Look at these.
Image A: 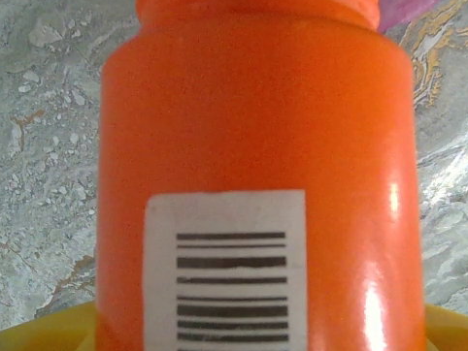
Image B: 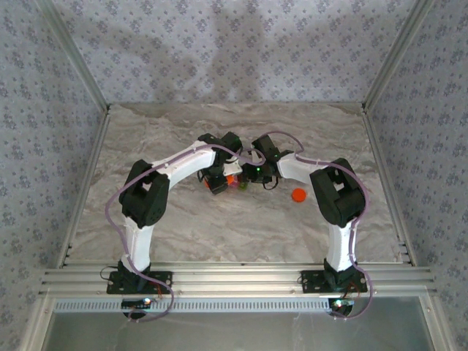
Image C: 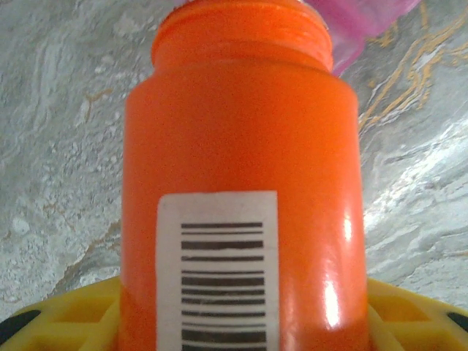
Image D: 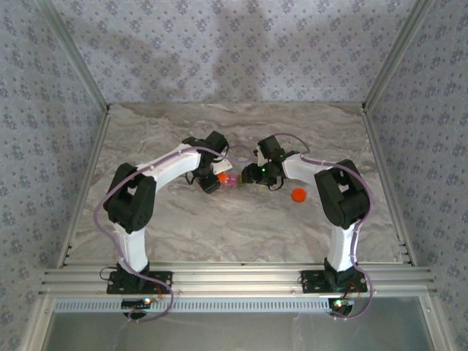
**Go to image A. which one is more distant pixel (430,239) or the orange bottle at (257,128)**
Pixel (430,239)

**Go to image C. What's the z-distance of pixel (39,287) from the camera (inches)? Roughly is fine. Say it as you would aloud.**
Seven inches

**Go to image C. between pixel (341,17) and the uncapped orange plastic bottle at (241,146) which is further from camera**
Pixel (341,17)

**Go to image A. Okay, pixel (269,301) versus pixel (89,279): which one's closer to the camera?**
Pixel (269,301)

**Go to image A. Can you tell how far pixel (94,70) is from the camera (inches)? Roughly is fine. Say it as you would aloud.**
Five inches

